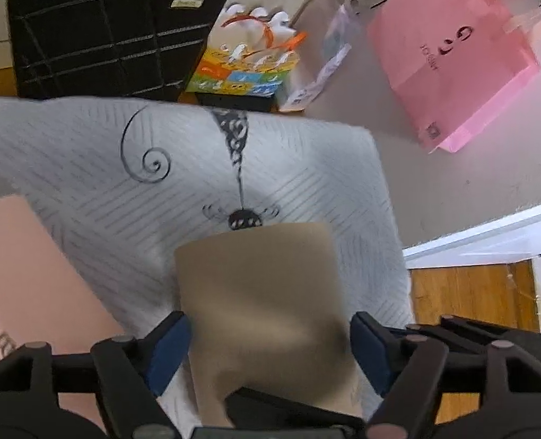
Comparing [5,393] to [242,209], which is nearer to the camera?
[5,393]

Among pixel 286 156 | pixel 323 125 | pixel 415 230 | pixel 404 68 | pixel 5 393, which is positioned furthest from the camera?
pixel 415 230

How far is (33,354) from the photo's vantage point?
0.263 ft

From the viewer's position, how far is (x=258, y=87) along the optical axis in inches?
39.89

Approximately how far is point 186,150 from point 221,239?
9.4 cm

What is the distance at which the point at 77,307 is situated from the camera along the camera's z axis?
0.438 feet

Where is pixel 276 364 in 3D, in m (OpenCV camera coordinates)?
(0.002, 0.053, 0.137)

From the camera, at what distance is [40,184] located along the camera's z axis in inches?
7.04

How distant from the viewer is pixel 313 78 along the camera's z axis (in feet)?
3.168

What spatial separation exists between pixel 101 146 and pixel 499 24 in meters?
0.631

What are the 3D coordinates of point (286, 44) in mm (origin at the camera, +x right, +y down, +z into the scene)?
(38, -407, 859)

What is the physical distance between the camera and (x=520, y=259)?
1409 millimetres

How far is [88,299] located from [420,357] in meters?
0.119

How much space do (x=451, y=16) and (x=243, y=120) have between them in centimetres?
56.5

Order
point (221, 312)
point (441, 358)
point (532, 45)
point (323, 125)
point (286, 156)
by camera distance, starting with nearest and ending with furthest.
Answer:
point (441, 358) → point (221, 312) → point (286, 156) → point (323, 125) → point (532, 45)

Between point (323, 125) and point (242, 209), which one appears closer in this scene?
point (242, 209)

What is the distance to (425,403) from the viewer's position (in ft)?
0.220

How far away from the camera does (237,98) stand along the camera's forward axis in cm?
103.5

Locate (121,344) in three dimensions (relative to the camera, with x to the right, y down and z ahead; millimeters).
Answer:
(-40, 33, 96)

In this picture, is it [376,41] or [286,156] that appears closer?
[286,156]

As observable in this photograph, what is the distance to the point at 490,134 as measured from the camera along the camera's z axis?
0.626 m

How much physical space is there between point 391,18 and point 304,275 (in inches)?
28.54
